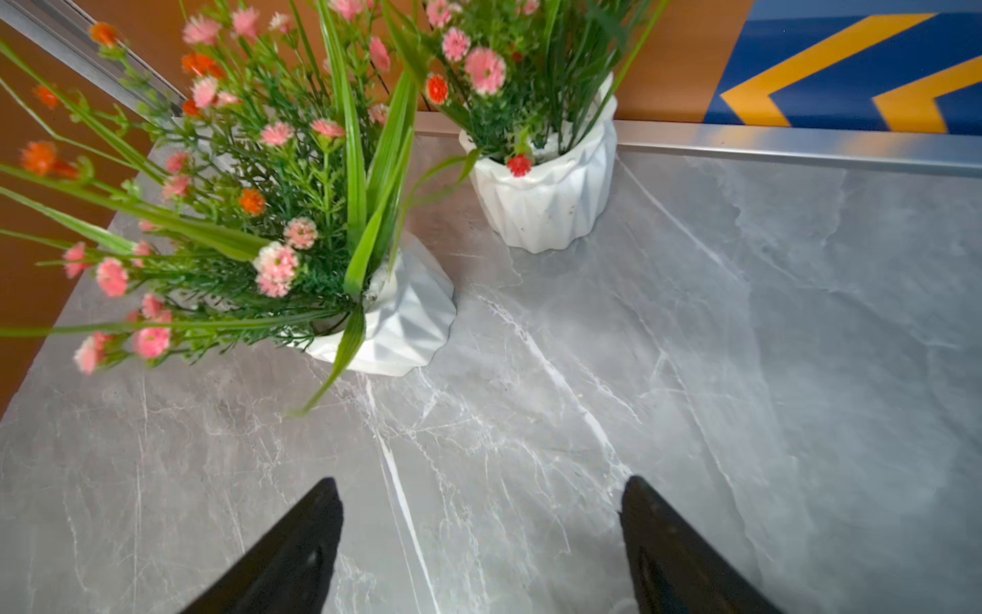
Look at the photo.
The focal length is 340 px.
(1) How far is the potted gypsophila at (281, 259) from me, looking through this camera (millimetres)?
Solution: 104mm
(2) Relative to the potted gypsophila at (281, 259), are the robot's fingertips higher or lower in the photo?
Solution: lower
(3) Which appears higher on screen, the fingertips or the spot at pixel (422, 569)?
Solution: the fingertips
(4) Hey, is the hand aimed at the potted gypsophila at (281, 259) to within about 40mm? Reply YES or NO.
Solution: NO
